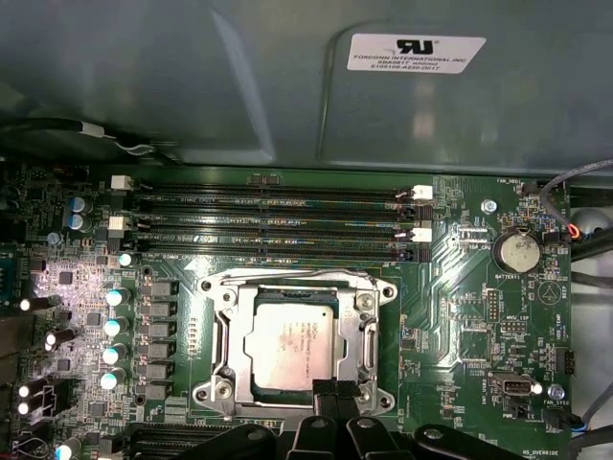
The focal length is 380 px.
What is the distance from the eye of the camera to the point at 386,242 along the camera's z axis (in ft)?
0.64

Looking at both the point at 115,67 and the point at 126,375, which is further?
the point at 126,375

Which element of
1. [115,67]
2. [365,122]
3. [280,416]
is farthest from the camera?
[280,416]

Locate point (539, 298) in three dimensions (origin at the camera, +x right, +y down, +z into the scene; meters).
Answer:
(0.122, 0.033, 0.196)

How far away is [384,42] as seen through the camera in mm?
87

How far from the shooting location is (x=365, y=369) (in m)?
0.19

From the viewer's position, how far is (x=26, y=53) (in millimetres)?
104

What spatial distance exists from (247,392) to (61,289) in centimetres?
11.1

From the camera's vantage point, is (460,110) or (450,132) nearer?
(460,110)

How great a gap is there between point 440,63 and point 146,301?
0.17 m

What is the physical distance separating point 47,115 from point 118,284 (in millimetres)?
89

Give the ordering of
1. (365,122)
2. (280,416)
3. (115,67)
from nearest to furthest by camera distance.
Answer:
(115,67), (365,122), (280,416)

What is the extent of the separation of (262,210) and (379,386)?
4.28 inches

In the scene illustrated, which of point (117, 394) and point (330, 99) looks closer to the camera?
point (330, 99)

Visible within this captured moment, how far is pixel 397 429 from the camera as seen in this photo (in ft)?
0.63

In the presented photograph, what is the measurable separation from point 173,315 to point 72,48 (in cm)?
13.3

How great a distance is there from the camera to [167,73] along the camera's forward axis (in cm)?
11.2

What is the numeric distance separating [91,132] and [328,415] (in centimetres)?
14.5

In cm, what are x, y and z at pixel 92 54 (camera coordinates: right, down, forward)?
(-5.8, -5.0, 10.3)

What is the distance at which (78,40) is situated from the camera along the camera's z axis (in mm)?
97

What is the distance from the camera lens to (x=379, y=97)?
11.7 cm

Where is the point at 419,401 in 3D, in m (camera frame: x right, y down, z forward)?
(0.058, 0.085, 0.193)

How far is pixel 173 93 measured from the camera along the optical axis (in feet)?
0.42
